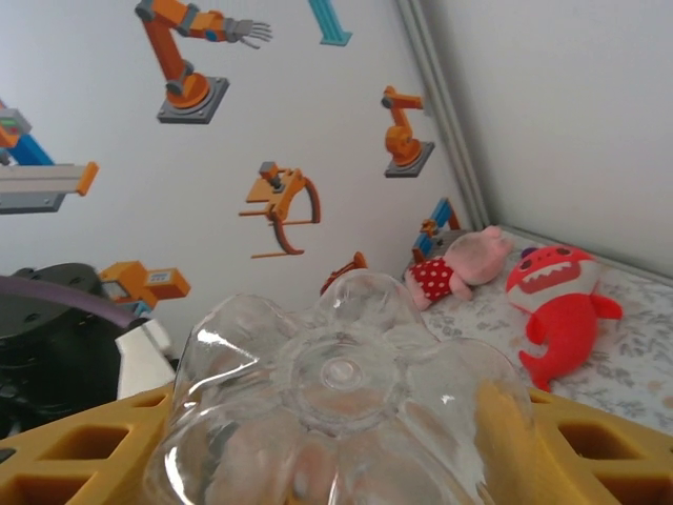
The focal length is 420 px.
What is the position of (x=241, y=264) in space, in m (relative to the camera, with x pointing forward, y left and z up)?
(0.759, 0.176, -0.024)

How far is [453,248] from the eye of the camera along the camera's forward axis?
0.77 metres

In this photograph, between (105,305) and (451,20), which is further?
(451,20)

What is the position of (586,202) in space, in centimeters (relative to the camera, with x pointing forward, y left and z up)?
(71.4, -43.2, 8.5)

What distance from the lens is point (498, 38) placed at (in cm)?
67.6

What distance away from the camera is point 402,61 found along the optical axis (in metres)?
0.77

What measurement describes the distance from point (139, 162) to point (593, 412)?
2.272ft

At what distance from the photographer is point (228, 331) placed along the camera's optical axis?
0.08 m

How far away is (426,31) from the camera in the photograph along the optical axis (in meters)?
0.73

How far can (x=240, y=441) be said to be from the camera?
0.06 meters

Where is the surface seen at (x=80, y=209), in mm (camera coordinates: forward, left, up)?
(629, 394, 64)

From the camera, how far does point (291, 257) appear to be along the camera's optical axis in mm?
796

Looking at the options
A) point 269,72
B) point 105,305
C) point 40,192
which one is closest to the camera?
point 105,305

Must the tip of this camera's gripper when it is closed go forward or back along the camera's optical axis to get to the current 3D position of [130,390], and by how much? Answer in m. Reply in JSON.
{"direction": "forward", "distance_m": 0.052}

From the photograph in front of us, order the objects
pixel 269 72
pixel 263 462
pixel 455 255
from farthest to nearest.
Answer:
pixel 455 255, pixel 269 72, pixel 263 462

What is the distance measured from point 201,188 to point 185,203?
0.117 feet

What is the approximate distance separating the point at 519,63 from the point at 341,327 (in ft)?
2.39

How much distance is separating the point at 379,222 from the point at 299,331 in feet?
2.55

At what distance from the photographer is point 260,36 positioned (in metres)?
0.66

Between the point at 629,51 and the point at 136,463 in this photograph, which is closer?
the point at 136,463

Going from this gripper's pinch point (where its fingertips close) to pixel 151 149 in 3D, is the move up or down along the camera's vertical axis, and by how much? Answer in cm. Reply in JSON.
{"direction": "up", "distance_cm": 19.3}

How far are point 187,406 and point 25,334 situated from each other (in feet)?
0.49

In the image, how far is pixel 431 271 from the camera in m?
0.77

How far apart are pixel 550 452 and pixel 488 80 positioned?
80.7 cm

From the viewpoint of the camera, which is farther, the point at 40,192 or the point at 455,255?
the point at 455,255

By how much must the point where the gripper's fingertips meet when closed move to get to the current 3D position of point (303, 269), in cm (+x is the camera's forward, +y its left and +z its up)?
(72.0, 6.8, -0.2)

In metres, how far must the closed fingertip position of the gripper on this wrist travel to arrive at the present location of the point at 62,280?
0.18
